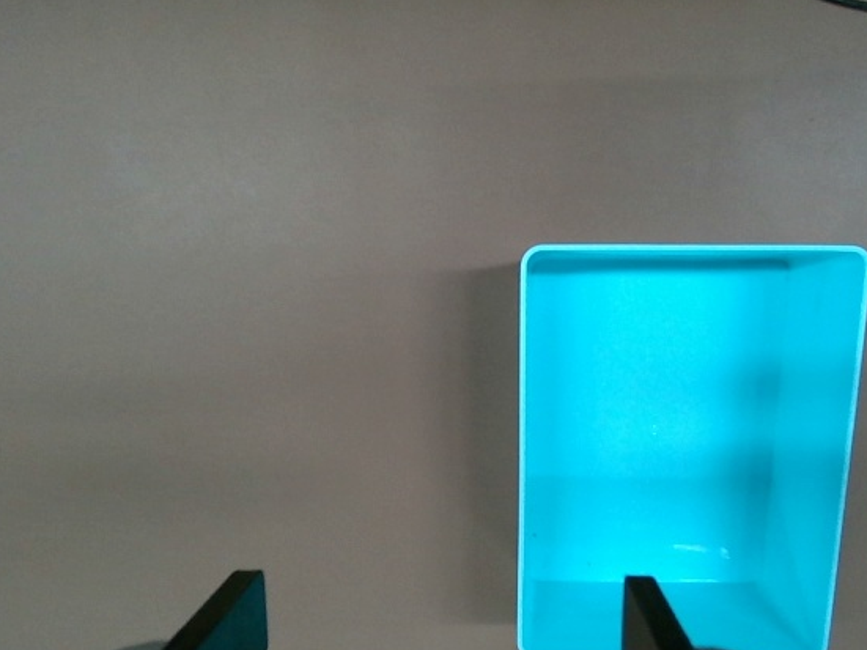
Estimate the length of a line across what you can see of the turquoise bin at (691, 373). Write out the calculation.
Actual size ≈ 25.8 cm
Edges: (519, 450), (850, 454)
Apparent size = √((850 − 519)² + (454 − 450)²) = 331 px
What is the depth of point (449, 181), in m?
0.50
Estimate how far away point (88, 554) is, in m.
0.58
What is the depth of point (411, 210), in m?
0.51
